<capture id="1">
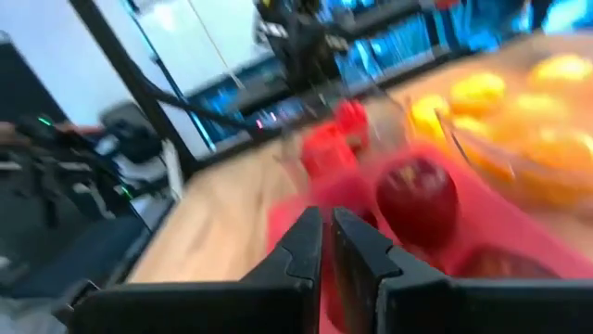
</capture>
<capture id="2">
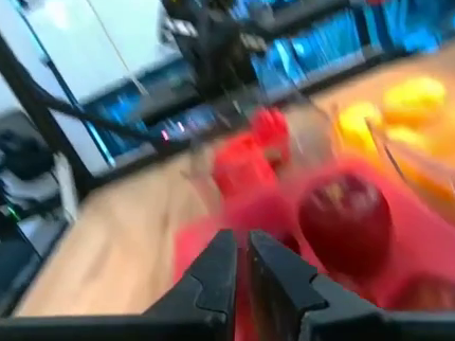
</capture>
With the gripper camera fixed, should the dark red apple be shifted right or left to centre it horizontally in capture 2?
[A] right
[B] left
B
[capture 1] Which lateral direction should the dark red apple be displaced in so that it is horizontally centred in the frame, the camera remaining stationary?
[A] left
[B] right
A
